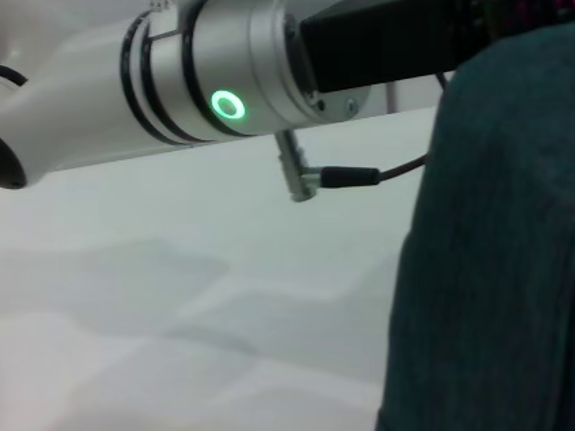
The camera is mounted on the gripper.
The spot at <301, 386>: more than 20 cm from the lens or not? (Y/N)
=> Y
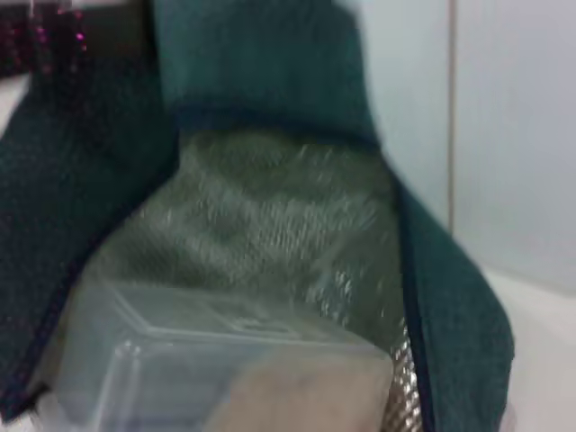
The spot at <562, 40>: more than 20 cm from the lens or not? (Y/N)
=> Y
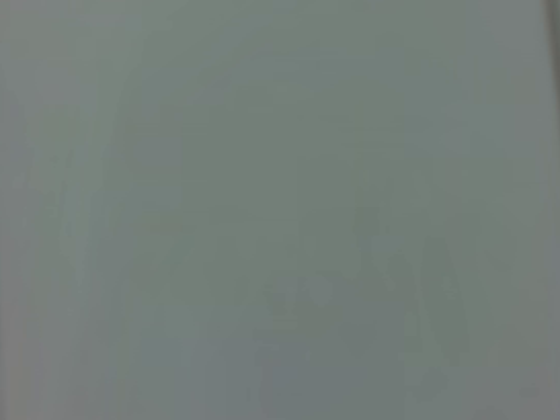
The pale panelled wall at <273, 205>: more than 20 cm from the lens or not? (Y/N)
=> Y
